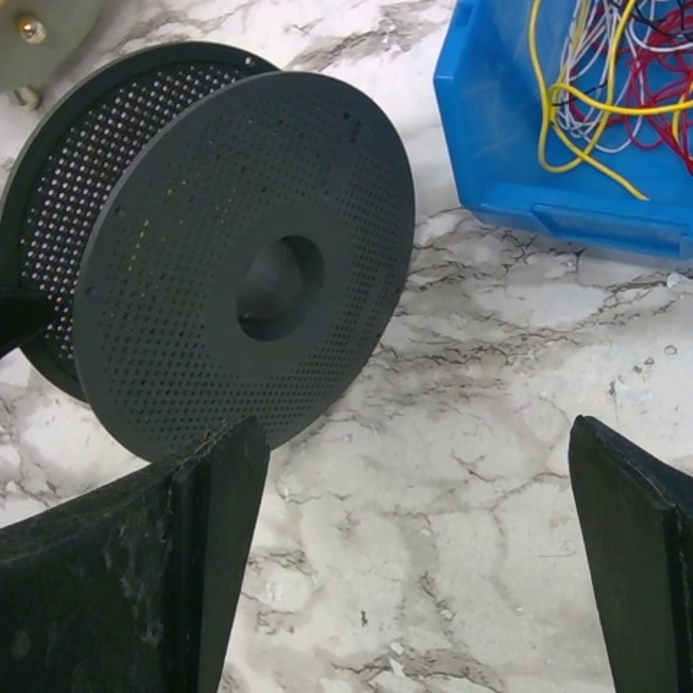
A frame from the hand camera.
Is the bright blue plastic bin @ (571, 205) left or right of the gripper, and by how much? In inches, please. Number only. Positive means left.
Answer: -2.7
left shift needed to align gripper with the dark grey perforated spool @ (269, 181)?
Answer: Yes.
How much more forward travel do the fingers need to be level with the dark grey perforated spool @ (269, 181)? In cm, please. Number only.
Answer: 14.0
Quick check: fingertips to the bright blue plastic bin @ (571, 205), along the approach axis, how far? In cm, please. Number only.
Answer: 16.1
